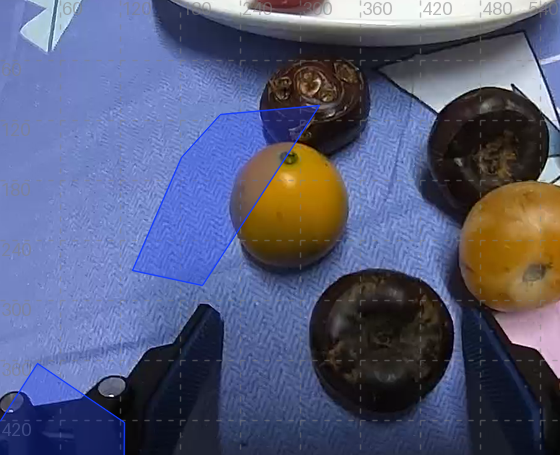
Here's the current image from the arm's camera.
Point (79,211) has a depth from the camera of 6 in.
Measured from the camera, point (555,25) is 6 in away.
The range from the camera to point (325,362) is 4 in.
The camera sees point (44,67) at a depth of 8 in.
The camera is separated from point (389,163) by 5 in.
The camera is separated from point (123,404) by 3 in.
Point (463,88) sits 6 in from the camera.
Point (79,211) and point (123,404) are 4 in apart.
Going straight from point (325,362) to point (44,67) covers 9 in.
